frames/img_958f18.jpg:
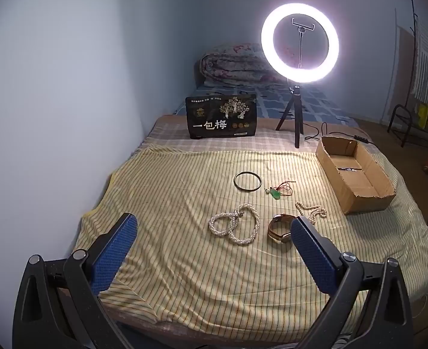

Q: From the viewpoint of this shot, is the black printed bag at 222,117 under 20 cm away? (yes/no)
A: no
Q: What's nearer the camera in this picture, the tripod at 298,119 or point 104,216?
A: point 104,216
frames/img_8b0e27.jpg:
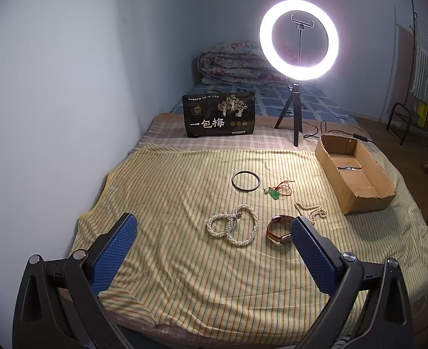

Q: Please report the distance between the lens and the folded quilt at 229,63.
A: 112 cm
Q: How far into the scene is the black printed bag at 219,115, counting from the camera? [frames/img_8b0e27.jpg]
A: 59 cm
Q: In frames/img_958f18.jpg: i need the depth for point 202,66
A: 114 cm
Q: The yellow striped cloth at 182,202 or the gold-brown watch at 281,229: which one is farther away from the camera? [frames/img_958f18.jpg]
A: the yellow striped cloth
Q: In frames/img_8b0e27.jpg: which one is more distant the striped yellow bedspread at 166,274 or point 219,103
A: point 219,103
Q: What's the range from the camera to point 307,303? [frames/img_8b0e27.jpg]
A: 22 cm
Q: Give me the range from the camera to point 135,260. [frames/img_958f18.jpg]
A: 30 cm
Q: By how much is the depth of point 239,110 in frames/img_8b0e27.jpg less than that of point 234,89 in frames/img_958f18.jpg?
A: 59 cm
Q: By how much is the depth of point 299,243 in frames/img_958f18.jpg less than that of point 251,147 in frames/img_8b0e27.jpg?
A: 47 cm
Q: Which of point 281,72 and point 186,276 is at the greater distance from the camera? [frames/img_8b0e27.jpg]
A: point 281,72
